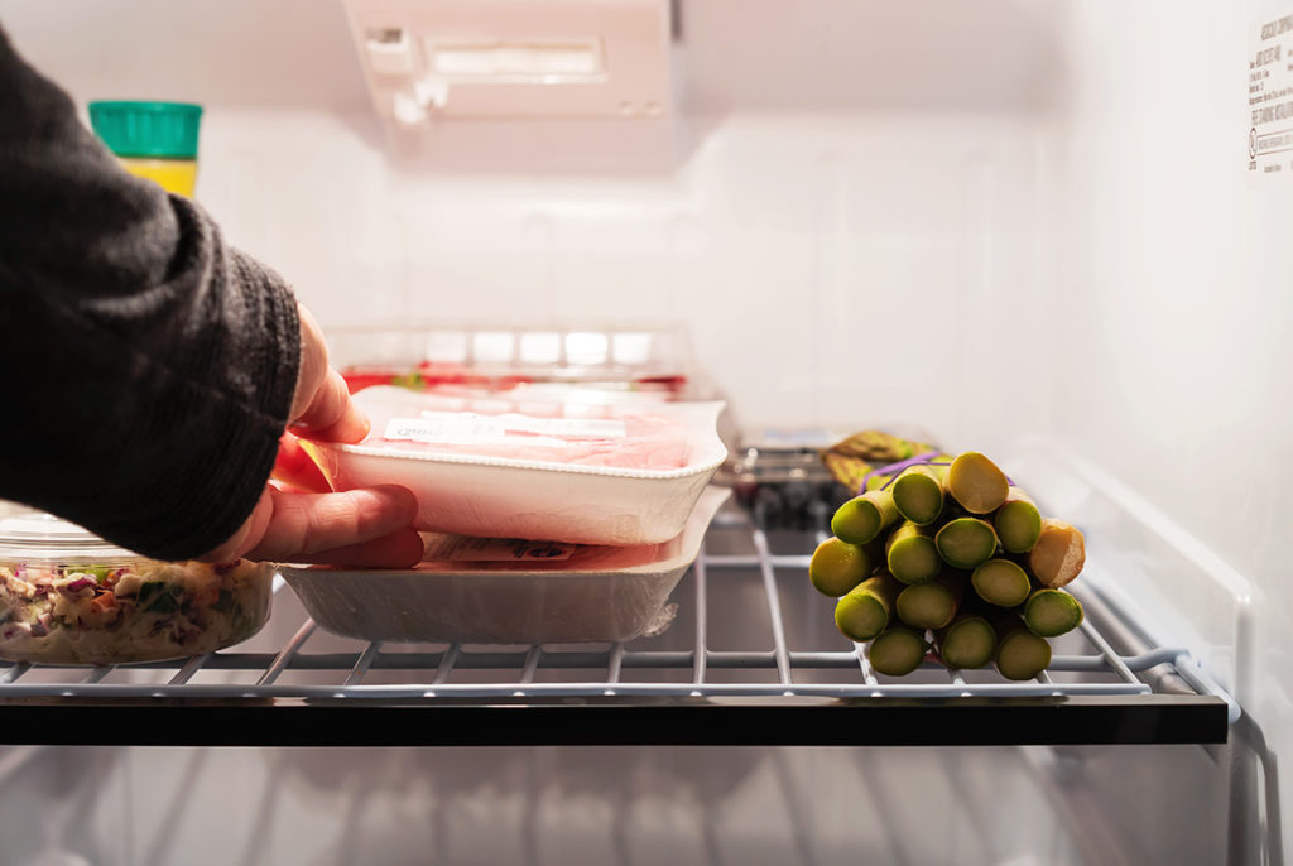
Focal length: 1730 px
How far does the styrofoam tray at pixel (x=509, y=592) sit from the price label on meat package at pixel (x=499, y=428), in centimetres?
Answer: 6.9 cm
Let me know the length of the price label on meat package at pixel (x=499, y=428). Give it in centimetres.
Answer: 9.3 cm
